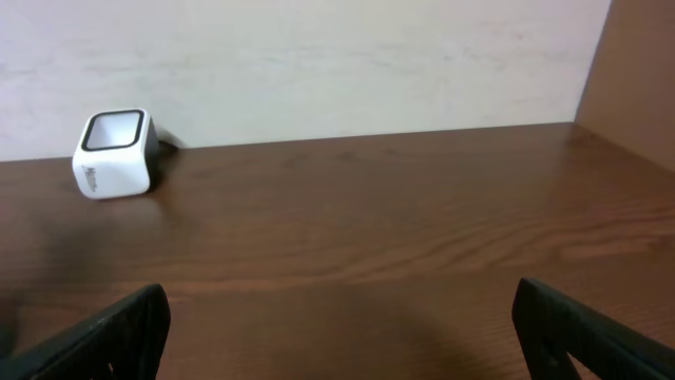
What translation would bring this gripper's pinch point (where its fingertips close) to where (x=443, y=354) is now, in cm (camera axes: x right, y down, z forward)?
(8.2, 8.9, 16.0)

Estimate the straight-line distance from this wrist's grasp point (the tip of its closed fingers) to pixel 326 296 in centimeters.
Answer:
22.2

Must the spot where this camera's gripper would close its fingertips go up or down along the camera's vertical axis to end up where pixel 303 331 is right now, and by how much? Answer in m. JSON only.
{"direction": "down", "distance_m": 0.081}

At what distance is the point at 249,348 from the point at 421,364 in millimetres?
130

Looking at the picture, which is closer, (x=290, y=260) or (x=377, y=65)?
(x=290, y=260)

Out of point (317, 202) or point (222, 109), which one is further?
point (222, 109)

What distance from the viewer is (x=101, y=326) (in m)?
0.072

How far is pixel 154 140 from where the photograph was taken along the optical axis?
1.732ft

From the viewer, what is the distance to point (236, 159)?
0.552m

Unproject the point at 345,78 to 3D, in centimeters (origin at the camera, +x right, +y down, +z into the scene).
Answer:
(1.8, -18.2, 56.6)

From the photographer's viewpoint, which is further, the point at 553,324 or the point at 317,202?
the point at 317,202

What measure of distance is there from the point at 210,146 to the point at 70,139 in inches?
8.95

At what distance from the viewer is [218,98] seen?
1.837ft

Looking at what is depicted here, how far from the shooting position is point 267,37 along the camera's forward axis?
521mm

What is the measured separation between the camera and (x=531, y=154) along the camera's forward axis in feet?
1.785

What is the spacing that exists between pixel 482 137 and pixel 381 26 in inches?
10.23

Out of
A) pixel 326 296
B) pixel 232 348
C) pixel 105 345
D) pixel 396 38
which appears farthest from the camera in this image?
pixel 396 38

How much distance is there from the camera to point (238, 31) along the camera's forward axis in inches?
20.13

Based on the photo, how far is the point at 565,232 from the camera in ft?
1.232

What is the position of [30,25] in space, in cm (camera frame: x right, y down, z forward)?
(-43.1, -23.0, 48.1)

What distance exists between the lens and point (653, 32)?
495 mm

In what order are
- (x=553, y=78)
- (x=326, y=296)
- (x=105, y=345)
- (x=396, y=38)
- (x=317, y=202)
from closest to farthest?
(x=105, y=345)
(x=326, y=296)
(x=317, y=202)
(x=396, y=38)
(x=553, y=78)

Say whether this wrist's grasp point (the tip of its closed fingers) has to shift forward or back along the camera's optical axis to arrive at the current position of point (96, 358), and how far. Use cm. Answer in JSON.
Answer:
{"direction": "back", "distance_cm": 2.7}

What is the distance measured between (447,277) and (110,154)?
0.431m

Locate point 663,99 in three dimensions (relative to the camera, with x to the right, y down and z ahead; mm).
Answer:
(478, -129, 492)

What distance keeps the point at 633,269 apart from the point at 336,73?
45.3cm

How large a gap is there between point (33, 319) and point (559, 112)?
811 millimetres
